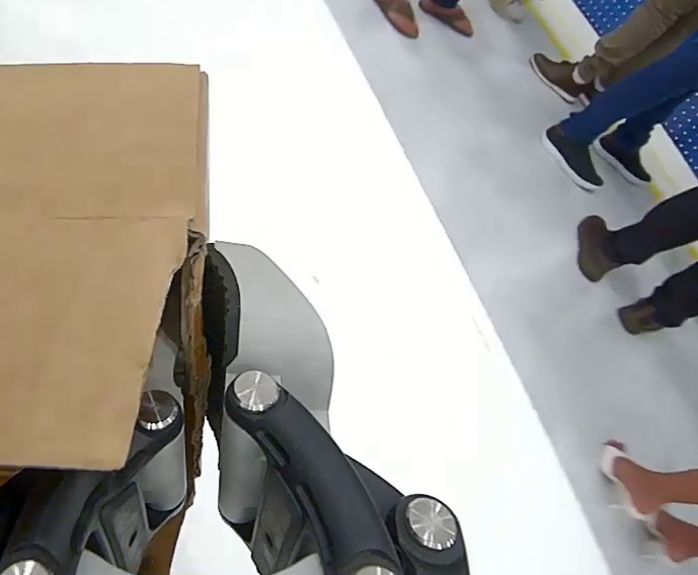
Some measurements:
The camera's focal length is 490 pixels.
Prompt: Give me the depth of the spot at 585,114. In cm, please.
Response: Approximately 197.9 centimetres.

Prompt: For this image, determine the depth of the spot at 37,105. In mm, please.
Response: It's roughly 100 millimetres from the lens.

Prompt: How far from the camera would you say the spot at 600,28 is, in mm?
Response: It's 2630 millimetres away.

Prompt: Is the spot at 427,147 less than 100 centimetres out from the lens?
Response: no

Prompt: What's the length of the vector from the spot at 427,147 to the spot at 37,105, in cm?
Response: About 165.5 centimetres.

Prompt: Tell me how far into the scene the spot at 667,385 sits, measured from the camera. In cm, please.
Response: About 189.3 centimetres from the camera.

